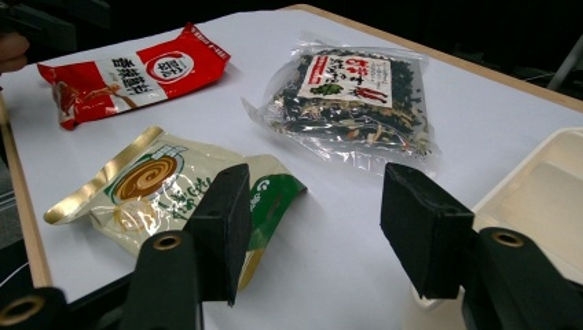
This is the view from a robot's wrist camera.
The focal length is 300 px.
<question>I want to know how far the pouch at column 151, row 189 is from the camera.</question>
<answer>~9.3in</answer>
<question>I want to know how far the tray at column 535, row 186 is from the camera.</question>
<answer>~7.8in</answer>
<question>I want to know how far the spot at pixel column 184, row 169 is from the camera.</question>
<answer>~10.1in</answer>
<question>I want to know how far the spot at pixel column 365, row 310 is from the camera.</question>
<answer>~7.4in</answer>
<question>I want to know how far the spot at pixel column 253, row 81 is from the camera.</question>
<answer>~15.5in</answer>
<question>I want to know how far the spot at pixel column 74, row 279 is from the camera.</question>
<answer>~8.1in</answer>
